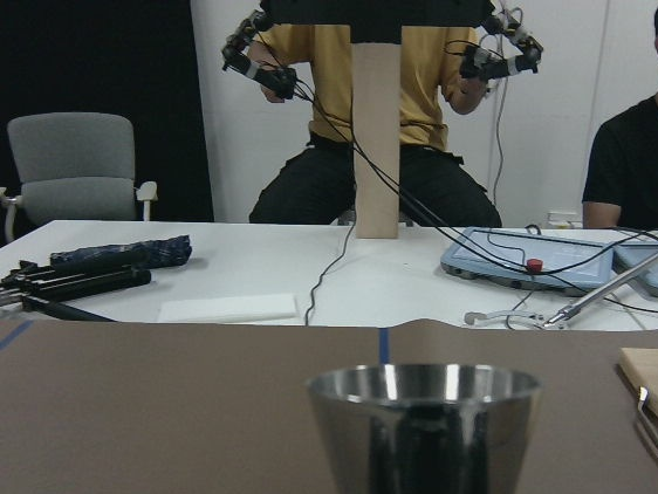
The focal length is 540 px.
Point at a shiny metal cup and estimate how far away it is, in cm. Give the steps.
Position in the image: (425, 441)
Endpoints: (330, 462), (520, 462)
Apparent size = 520 − 330 = 190 px
True size ≈ 7.8 cm
Distance = focal length × true size / apparent size = 540 × 7.8 / 190 = 22.2 cm
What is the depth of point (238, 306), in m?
0.874
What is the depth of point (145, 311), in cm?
86.3
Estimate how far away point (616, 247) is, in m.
1.080
